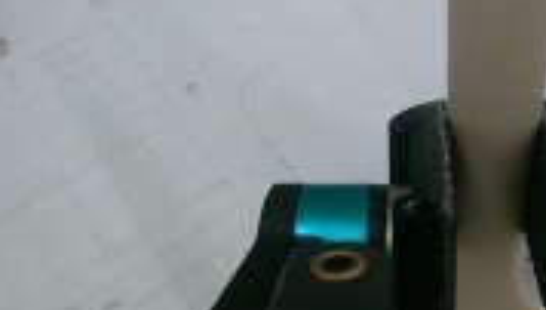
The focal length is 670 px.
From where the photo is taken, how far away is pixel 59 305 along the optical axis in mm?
365

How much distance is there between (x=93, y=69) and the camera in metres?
0.47

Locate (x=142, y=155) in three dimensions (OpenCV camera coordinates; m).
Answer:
(-0.072, 0.000, 0.411)

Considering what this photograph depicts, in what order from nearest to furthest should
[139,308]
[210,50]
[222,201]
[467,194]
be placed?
[467,194]
[139,308]
[222,201]
[210,50]

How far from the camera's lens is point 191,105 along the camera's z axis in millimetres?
426

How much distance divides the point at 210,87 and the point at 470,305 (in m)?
0.33

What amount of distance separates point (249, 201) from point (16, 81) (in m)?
0.20

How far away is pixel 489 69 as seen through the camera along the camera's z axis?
0.269ft

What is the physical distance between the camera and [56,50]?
0.49m

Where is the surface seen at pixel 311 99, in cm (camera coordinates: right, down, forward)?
(2.4, -3.3, 40.6)

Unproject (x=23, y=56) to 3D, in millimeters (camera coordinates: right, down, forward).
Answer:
(-163, -67, 493)

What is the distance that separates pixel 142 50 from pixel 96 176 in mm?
101

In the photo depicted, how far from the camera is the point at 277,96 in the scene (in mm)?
414

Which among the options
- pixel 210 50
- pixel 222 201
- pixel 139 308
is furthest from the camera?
pixel 210 50

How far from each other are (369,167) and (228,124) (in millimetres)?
94

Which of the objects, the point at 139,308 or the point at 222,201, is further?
the point at 222,201

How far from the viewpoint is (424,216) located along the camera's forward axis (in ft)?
0.25

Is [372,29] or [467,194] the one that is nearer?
[467,194]

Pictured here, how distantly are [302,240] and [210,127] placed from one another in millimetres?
333

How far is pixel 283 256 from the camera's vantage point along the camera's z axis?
0.08 m

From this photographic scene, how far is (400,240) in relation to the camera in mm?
76

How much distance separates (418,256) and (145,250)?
1.013 feet

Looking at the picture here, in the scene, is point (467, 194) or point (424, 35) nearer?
point (467, 194)
